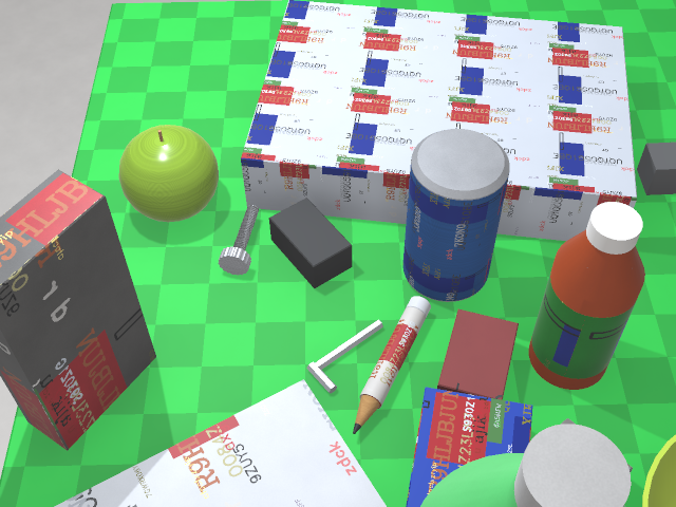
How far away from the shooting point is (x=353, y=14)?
0.794 m

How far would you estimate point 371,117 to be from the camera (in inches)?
27.91

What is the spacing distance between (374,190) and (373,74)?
0.378 ft

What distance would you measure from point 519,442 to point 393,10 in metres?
0.419

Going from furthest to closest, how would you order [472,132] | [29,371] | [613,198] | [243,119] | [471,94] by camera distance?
[243,119], [471,94], [613,198], [472,132], [29,371]

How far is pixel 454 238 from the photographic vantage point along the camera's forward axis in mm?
603

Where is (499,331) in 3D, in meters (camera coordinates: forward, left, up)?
(0.619, -0.113, -0.054)

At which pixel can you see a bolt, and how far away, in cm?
[237,254], 66.7 cm

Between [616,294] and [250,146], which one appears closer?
[616,294]

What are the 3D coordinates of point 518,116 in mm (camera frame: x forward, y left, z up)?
(708, -144, 110)

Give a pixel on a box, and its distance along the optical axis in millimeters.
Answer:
[311, 242], 667 millimeters

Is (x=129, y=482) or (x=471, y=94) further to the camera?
(x=471, y=94)

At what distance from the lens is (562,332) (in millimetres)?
574

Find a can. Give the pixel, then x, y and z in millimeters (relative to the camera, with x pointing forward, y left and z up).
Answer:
(453, 212), at (583, -76, 27)

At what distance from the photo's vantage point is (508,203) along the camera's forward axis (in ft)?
2.220

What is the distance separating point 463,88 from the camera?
2.396 ft

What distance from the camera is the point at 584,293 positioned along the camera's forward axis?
0.538 metres

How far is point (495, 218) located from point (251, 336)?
0.196m

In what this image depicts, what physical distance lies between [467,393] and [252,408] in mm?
145

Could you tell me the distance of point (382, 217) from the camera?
2.331 feet
